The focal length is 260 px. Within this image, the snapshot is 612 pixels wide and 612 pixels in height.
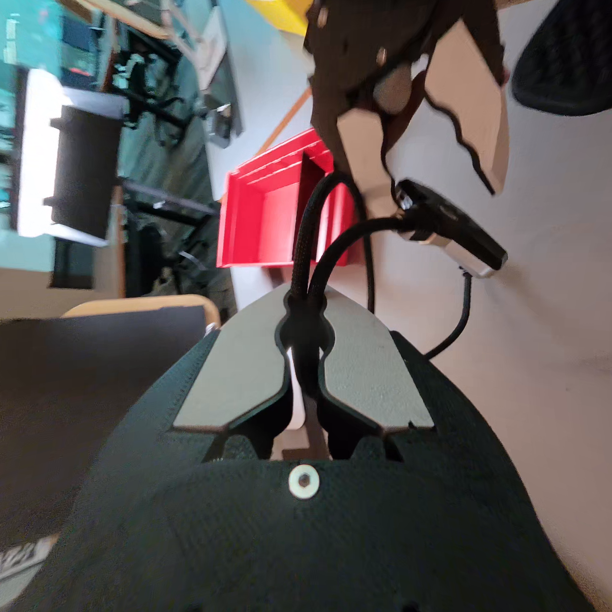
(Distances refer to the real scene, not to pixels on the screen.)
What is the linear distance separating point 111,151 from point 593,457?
2.277 feet

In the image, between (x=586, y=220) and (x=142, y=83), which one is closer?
(x=586, y=220)

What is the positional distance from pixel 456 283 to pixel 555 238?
0.105 m

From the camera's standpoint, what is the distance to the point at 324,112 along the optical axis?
174 mm

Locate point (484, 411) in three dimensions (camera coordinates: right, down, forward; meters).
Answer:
(0.221, 0.131, 0.319)

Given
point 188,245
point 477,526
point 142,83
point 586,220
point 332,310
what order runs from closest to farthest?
1. point 477,526
2. point 332,310
3. point 586,220
4. point 188,245
5. point 142,83

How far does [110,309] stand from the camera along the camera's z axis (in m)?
0.426

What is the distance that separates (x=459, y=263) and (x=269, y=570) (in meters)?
0.199

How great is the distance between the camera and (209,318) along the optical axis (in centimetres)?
48.3

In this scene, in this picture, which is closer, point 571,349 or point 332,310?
point 332,310

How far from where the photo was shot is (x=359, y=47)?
5.91 inches

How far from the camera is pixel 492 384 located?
314mm

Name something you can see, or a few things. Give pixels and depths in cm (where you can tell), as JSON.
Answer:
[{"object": "doubled braided black cable", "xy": [303, 251]}, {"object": "red bin", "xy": [265, 225], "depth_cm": 63.5}, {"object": "switch", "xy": [453, 228], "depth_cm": 16.2}, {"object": "table", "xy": [546, 331], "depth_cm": 28.3}]

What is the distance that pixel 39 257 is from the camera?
3.710 meters

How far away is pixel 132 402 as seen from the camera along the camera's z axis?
393 mm

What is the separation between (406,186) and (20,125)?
465 mm

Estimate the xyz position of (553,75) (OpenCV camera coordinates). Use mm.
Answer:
(265, -247, 275)

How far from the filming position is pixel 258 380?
0.075 metres
